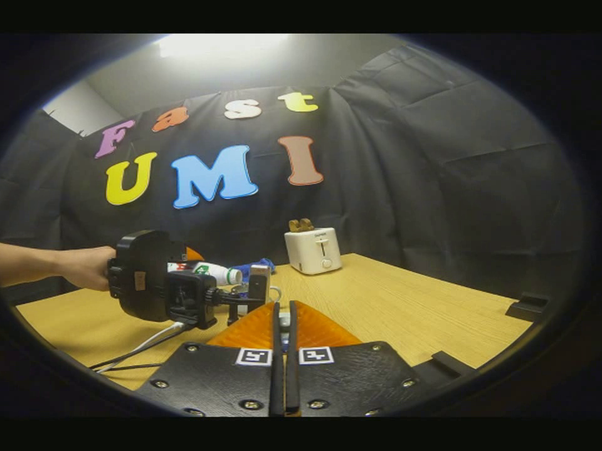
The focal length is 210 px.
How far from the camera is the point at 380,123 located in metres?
0.707

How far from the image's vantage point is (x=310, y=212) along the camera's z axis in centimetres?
81.7

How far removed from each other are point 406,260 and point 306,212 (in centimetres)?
46.4

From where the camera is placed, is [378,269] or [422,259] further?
[422,259]

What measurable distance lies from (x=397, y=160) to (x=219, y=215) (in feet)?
2.485

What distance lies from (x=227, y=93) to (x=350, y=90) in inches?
26.64

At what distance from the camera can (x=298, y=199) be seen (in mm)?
806

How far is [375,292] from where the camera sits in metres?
0.363

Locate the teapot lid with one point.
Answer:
(283,322)

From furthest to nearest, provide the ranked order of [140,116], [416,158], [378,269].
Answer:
[140,116], [416,158], [378,269]

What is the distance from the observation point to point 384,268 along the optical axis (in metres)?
0.519

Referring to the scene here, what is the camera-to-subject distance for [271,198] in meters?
0.783

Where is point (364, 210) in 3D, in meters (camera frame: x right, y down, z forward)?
(0.265, -0.070, 0.796)

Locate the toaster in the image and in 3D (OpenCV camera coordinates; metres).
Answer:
(312,249), at (0.035, 0.079, 0.571)

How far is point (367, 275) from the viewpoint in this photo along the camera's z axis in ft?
1.594

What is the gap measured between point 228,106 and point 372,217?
926mm

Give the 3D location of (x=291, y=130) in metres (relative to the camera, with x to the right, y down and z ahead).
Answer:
(-0.027, -0.497, 0.817)

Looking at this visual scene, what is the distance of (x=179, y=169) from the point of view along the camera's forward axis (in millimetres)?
726

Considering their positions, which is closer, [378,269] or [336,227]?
[378,269]
